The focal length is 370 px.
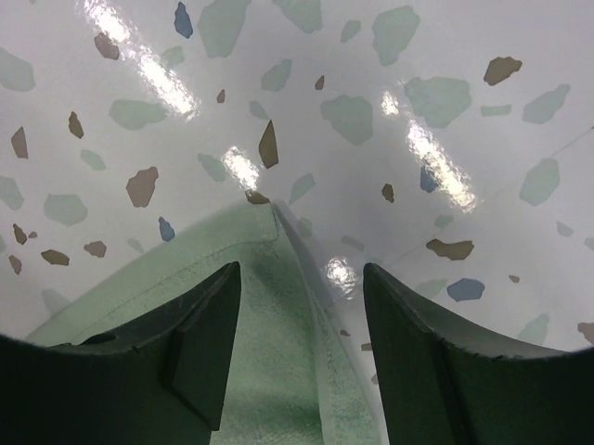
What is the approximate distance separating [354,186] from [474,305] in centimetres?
7.9

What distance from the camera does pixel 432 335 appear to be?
7.6cm

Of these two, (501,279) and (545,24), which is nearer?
(545,24)

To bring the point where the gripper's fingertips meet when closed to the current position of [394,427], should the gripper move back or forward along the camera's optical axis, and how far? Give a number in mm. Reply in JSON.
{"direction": "back", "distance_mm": 48}

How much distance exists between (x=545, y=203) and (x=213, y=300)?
5.19 inches

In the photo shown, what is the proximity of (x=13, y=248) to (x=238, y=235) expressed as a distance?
11.4 centimetres

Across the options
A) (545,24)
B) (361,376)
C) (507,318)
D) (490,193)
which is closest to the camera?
(545,24)

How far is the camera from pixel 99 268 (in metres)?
0.17

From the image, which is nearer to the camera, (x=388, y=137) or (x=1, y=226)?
(x=388, y=137)

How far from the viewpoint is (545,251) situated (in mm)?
152

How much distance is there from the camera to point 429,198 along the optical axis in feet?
0.48

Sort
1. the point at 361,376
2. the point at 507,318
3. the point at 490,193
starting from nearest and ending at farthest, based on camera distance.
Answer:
the point at 490,193
the point at 507,318
the point at 361,376

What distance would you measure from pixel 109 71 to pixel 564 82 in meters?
0.17

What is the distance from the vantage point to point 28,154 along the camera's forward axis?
15.6 cm

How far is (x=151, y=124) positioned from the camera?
0.15m

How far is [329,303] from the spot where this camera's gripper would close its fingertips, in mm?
31

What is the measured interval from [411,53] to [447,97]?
2.1 centimetres

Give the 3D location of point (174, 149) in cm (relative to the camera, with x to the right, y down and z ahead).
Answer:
(-5.3, -3.2, 14.9)

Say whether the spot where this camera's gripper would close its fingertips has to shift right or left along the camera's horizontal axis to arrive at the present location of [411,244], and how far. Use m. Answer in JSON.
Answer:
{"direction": "right", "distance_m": 0.047}

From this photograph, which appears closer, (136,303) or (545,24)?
(545,24)

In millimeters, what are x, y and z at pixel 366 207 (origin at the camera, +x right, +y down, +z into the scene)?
(26, -9, 151)

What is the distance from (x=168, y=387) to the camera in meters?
0.07

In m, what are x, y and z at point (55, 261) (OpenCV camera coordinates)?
(-0.121, 0.016, 0.176)

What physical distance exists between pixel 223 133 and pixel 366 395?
147 mm

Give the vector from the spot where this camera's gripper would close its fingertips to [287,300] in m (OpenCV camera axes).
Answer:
(-0.007, 0.016, 0.021)

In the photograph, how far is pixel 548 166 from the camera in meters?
0.14

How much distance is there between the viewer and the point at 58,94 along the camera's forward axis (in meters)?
0.14
